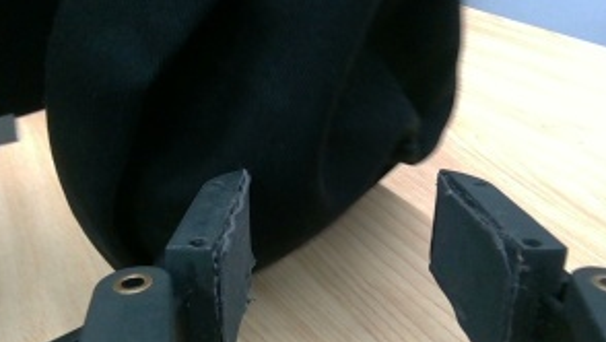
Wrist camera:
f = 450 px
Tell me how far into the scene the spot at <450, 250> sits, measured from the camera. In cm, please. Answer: 9.2 centimeters
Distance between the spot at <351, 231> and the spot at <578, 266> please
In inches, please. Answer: 4.8 inches
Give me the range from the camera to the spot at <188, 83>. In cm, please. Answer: 11.2 centimeters
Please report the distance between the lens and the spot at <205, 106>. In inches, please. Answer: 4.5 inches
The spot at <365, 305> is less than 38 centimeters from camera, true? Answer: yes
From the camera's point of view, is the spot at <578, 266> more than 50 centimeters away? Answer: no
